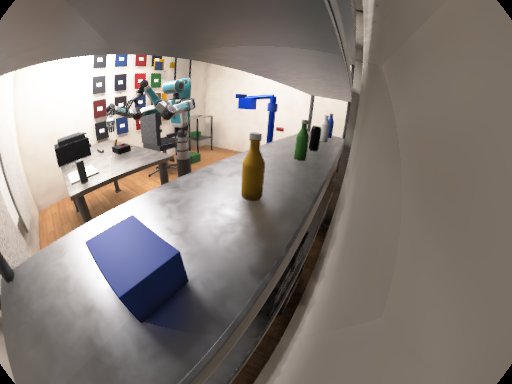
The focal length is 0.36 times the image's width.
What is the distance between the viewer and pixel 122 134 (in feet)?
8.451

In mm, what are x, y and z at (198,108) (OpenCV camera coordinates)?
(-1372, -1992, 3984)

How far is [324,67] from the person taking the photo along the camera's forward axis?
53.2cm

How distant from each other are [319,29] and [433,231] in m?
0.388

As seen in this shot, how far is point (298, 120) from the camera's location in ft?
10.669

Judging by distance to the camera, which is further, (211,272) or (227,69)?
(227,69)

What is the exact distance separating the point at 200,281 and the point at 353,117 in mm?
1639

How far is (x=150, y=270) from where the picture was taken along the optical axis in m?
0.215

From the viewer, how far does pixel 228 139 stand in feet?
13.798

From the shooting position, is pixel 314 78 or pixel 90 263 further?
pixel 314 78

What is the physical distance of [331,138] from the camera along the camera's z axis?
184.8 centimetres

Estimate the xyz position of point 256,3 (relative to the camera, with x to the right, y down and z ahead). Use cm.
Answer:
(0.1, -27.8, 17.3)

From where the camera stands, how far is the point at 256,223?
18.37 inches

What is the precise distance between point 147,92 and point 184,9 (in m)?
1.252

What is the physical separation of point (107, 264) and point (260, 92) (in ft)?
12.558

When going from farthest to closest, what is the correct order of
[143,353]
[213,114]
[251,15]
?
[213,114], [251,15], [143,353]

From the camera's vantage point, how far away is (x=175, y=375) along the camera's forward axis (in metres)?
0.142

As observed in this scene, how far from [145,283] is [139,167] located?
3.521 ft

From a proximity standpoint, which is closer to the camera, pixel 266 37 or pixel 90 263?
pixel 90 263

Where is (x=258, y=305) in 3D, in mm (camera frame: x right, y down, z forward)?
(4, 166, 237)

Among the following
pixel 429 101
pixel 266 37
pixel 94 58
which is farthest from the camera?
pixel 94 58

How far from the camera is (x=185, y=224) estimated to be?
0.438 meters

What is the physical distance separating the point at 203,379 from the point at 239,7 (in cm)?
51.8
